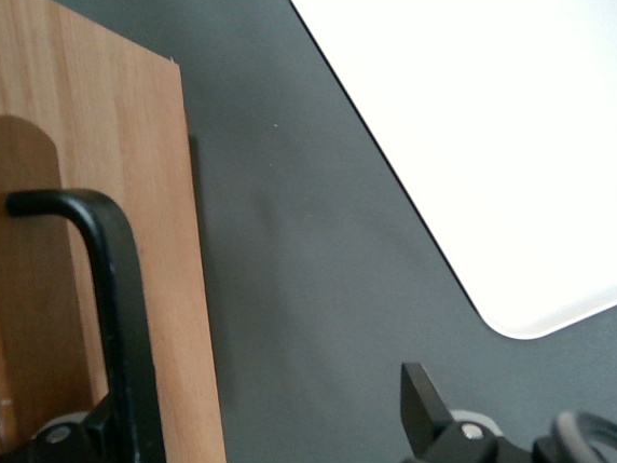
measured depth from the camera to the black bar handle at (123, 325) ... 10.3 cm.
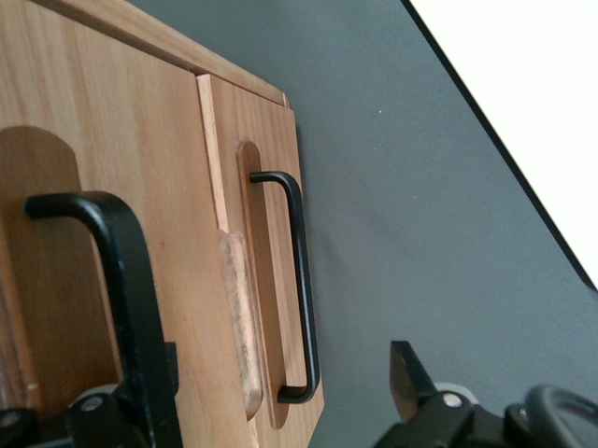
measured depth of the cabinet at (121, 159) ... 15.2 cm.
